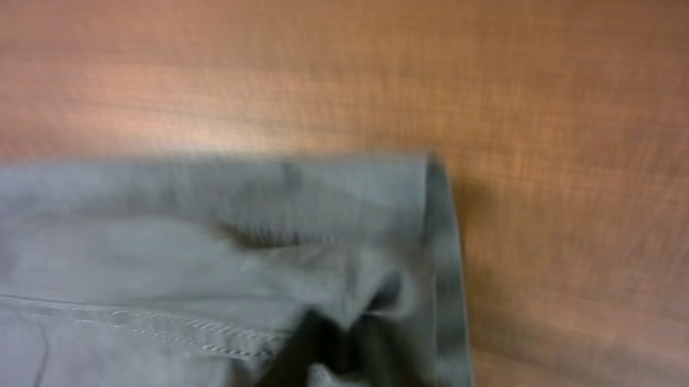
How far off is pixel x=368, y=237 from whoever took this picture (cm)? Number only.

13.8

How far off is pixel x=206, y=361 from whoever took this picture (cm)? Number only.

15.0

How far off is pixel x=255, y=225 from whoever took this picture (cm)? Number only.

15.6

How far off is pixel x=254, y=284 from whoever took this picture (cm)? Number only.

14.8

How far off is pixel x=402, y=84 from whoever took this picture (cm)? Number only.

14.8

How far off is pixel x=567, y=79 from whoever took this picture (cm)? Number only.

12.9

